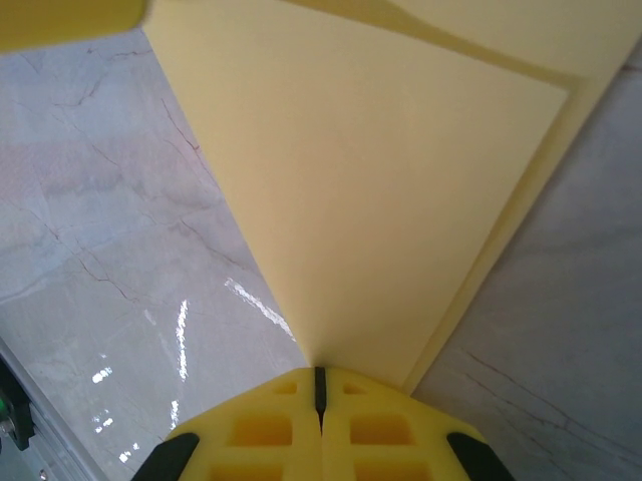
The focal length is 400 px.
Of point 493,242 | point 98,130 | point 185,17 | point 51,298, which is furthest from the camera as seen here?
point 51,298

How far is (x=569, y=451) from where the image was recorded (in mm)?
64

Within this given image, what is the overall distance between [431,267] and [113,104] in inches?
3.93

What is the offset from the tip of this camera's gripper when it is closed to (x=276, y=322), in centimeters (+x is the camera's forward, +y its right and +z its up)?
(0.6, -1.1, 1.5)

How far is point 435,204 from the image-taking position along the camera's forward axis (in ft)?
0.212

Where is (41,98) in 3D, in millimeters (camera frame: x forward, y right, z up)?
(138, -97, 51)

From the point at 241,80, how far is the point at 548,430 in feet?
0.282

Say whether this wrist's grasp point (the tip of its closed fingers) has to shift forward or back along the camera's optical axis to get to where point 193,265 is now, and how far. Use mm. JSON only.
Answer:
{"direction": "forward", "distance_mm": 20}

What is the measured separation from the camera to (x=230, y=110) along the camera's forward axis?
85mm

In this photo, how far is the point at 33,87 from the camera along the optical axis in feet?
0.456

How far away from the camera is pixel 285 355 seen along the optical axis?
10.0cm

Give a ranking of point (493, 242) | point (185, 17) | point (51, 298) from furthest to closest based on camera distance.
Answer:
point (51, 298) > point (185, 17) > point (493, 242)

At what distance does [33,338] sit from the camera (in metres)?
0.236

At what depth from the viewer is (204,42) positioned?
8.4cm

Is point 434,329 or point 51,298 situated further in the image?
point 51,298

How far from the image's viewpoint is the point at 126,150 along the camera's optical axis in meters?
0.115

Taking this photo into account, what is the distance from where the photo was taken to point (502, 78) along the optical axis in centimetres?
5.4

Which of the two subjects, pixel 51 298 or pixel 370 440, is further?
pixel 51 298

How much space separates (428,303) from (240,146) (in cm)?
5.2

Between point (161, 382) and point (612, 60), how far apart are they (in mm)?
158

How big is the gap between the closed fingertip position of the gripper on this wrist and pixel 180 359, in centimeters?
6.3

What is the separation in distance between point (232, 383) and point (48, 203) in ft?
0.369

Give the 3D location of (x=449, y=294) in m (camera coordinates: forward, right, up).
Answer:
(0.068, 0.023, -0.009)

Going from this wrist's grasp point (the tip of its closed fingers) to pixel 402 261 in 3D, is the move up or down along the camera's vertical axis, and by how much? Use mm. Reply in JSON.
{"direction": "up", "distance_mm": 32}

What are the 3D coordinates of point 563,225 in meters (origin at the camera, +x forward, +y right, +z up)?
(0.055, 0.035, 0.002)

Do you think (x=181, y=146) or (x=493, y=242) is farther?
(x=181, y=146)

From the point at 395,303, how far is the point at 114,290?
0.117 m
